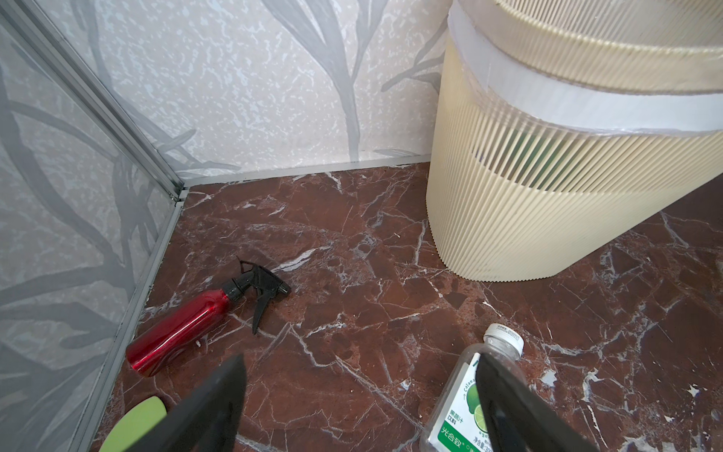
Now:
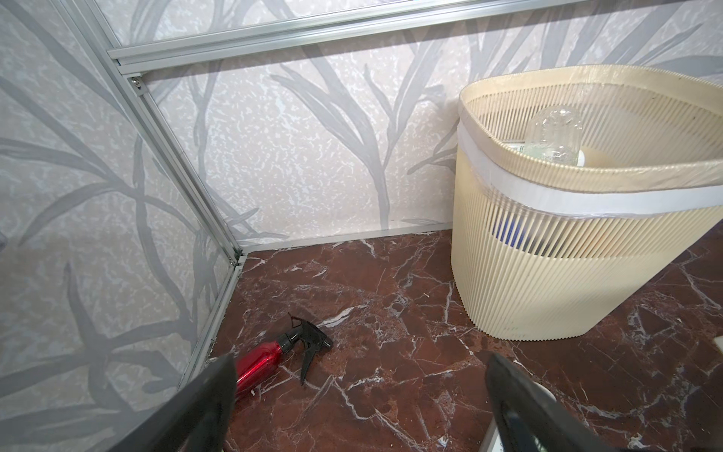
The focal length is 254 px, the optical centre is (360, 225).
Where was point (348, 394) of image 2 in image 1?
[306, 341]
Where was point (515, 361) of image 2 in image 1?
[485, 302]
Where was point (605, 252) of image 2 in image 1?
[619, 185]
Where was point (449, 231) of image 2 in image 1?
[426, 163]
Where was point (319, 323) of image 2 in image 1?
[274, 267]
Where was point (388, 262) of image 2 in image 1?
[356, 199]
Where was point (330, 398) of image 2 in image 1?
[287, 346]
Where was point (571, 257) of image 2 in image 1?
[573, 190]
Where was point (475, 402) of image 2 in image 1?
[440, 345]
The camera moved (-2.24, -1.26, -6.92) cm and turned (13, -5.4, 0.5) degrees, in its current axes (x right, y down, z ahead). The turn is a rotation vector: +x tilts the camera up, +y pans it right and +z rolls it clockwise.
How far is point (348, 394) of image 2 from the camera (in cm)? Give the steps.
In image 1: (306, 341)
Lens distortion: small, but non-square pixels can throw off triangulation
Depth by eye: about 37.3 cm
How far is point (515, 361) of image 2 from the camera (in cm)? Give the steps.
In image 1: (485, 302)
Lens distortion: small, but non-square pixels can throw off triangulation
Depth by eye: about 37.6 cm
